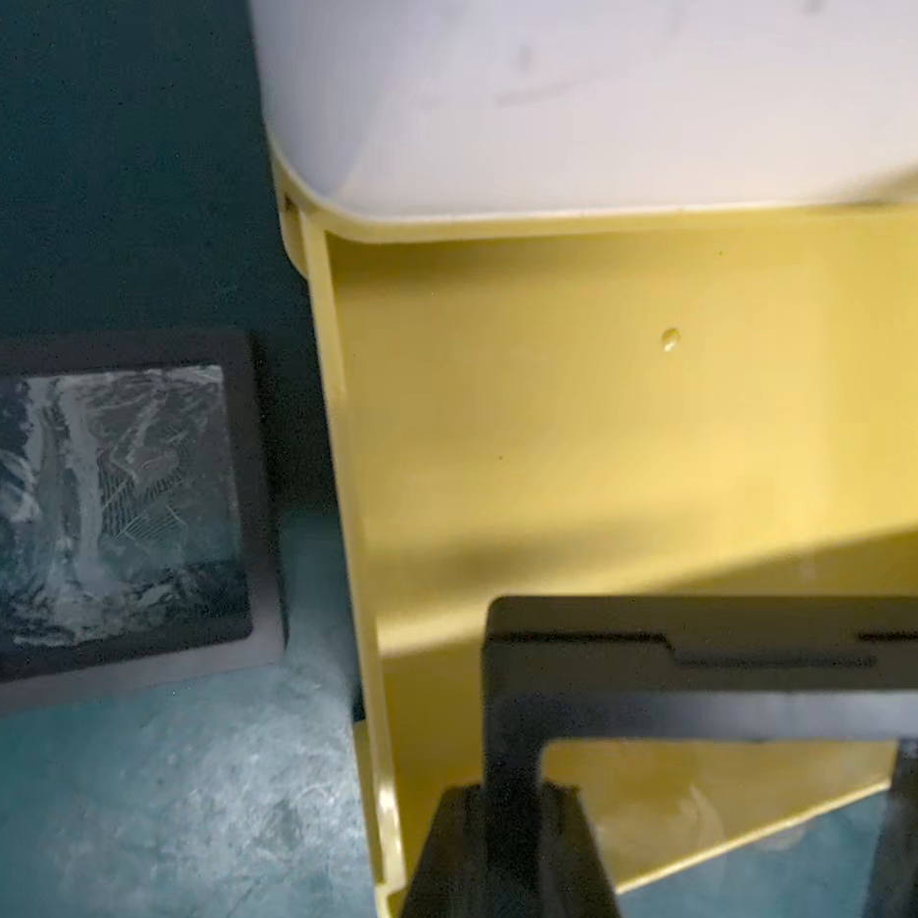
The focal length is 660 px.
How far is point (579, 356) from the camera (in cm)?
17.4
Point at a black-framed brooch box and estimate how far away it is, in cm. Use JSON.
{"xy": [65, 459], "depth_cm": 13.9}
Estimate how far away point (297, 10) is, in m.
0.055
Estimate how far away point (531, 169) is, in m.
0.078
